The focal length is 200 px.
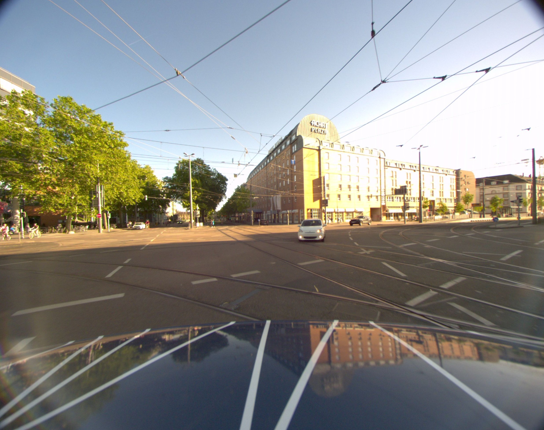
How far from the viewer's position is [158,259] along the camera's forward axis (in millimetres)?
8680

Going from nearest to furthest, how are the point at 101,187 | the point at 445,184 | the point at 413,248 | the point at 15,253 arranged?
the point at 413,248 < the point at 15,253 < the point at 101,187 < the point at 445,184

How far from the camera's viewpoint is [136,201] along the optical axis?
51.3 metres

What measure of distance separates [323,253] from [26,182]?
37.9 meters

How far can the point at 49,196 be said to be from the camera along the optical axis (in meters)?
29.1

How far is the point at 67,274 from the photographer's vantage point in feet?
21.5

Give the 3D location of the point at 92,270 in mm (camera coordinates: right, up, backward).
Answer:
(-6328, -1974, -6926)

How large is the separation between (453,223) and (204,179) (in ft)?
192

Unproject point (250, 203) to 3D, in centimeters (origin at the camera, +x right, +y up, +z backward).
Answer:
(-554, 298, -5196)

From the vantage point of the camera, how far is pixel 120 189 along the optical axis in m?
39.6

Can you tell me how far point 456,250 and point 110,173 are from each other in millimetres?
40629

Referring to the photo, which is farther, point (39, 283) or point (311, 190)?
point (311, 190)

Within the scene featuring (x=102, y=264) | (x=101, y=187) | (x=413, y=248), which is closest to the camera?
(x=102, y=264)

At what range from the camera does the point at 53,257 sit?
9.71m

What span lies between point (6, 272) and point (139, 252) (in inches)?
175

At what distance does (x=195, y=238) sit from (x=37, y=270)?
11190 mm

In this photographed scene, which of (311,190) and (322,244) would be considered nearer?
(322,244)

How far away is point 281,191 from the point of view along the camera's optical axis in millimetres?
64910

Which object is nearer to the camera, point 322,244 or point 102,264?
point 102,264

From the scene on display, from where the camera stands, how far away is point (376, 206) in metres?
62.5

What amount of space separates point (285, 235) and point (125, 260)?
13363 millimetres

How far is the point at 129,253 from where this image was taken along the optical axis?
10518 millimetres

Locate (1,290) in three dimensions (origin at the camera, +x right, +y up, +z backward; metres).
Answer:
(-6.92, -1.94, -4.97)
